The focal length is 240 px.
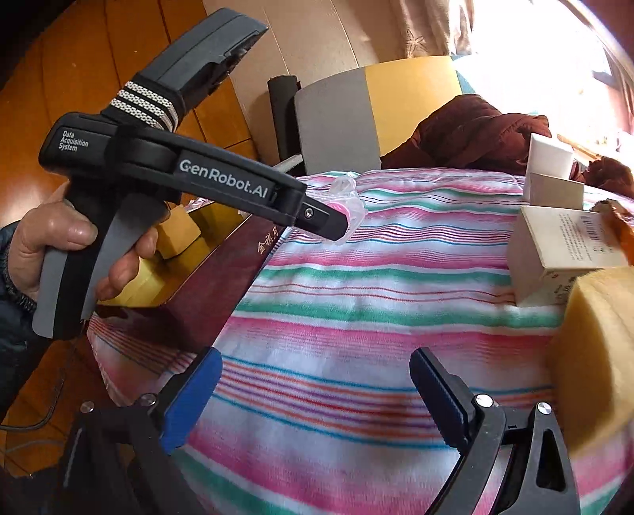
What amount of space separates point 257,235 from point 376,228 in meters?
0.126

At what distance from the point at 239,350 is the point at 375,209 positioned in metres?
0.233

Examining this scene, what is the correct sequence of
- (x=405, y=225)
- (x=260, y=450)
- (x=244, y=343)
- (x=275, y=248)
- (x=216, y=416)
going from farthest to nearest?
(x=275, y=248)
(x=405, y=225)
(x=244, y=343)
(x=216, y=416)
(x=260, y=450)

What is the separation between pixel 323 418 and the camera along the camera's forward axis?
0.113 meters

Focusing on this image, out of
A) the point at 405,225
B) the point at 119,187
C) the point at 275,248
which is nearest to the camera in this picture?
the point at 119,187

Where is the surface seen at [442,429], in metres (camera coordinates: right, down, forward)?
(0.048, 0.057, 0.070)

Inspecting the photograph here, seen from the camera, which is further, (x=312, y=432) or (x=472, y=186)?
(x=472, y=186)

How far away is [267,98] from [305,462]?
1.637 meters

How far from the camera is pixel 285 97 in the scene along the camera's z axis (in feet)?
3.325

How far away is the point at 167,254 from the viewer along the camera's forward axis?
375 millimetres

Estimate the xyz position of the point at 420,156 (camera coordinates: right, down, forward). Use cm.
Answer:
(21.8, -25.4, 42.9)

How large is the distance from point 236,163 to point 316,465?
0.441ft

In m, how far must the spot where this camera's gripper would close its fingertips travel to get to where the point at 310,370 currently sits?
0.022

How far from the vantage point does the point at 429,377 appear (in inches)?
3.45

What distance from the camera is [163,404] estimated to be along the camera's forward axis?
6.4 centimetres

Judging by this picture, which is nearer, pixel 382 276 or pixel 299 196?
pixel 299 196

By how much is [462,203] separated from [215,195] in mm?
293

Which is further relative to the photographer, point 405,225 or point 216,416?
point 405,225

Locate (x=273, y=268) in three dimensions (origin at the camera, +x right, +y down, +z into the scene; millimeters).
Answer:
(-42, -10, 242)

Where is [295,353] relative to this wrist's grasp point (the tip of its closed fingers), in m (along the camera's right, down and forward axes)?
(-0.014, 0.012, 0.024)

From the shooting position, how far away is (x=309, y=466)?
9.3cm

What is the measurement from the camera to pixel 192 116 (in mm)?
987

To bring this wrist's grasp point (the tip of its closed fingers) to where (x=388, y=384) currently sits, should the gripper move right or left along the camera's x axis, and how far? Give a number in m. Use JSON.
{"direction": "right", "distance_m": 0.038}

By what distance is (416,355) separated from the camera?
0.103 m

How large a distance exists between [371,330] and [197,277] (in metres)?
0.129

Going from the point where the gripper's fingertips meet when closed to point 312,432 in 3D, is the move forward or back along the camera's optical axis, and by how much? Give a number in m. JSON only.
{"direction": "back", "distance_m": 0.021}

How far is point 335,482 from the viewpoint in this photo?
8.3cm
